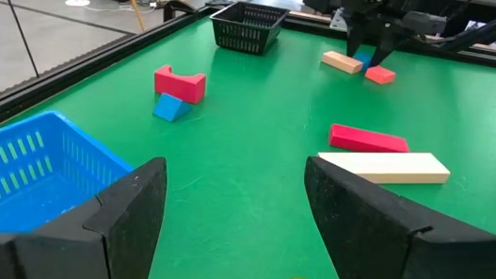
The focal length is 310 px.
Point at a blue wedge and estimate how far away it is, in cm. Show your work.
Location: (171, 107)
Endpoints: (156, 101), (182, 114)
Size in pixels = sqrt((182 - 156)^2 + (114 - 101)^2) = 29 px
Physical size: about 3.5 cm
Distance = focal length * physical size / size in pixels = 310 * 3.5 / 29 = 37.4 cm
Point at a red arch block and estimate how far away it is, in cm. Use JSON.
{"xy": [181, 82], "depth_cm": 37.6}
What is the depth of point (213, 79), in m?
0.446
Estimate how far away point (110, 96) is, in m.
0.389
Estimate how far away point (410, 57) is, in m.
0.571
